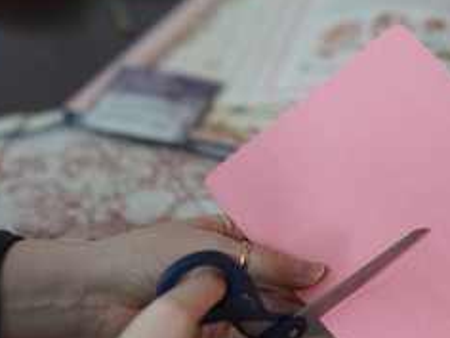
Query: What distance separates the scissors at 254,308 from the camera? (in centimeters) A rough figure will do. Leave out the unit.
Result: 42
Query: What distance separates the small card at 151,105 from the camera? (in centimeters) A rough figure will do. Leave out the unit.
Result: 71
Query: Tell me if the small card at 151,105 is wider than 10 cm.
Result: nope
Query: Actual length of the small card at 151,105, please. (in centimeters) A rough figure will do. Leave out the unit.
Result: 11
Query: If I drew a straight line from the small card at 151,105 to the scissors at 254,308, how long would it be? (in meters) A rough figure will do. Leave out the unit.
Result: 0.34
